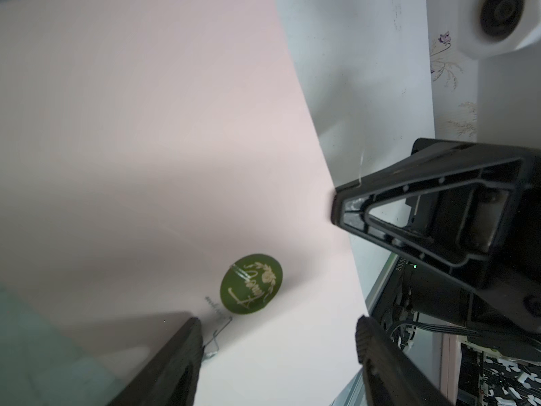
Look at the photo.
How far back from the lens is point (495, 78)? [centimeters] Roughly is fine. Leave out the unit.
11
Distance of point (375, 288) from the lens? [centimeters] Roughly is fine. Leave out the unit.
24
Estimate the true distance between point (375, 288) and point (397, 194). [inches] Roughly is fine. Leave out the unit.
7
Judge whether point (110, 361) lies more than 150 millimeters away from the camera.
no
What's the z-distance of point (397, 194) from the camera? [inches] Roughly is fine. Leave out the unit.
4
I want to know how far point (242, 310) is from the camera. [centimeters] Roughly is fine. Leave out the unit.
11
